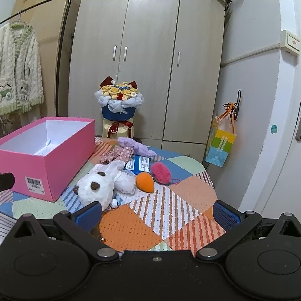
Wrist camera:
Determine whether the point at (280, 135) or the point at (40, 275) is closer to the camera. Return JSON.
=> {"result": "point at (40, 275)"}
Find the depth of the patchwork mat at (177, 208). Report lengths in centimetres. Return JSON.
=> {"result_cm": 35.4}
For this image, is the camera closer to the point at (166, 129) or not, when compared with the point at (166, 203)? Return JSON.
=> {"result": false}
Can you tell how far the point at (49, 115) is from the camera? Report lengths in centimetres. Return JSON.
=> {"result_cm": 124.4}
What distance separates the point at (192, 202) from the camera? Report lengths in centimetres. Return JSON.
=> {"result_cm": 38.2}
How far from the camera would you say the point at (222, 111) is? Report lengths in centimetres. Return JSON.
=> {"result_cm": 107.5}
